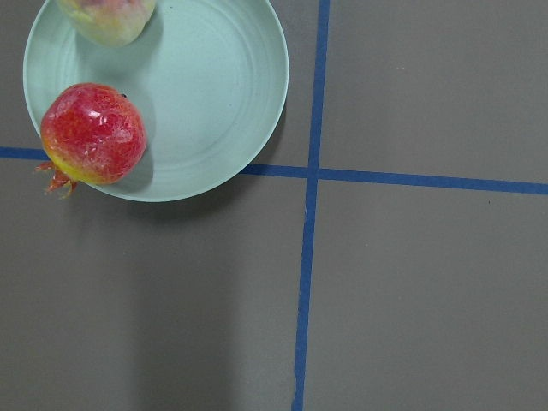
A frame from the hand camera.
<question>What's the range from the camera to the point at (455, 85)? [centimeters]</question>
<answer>Approx. 37.6cm</answer>
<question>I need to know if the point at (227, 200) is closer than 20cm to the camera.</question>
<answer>No</answer>
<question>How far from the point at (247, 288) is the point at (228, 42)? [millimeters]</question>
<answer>Approx. 230mm</answer>
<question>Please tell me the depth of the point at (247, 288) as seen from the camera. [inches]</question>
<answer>Approx. 14.4in</answer>
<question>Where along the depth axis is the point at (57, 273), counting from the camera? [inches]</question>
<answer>Approx. 14.4in</answer>
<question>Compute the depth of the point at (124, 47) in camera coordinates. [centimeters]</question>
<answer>Approx. 36.7cm</answer>
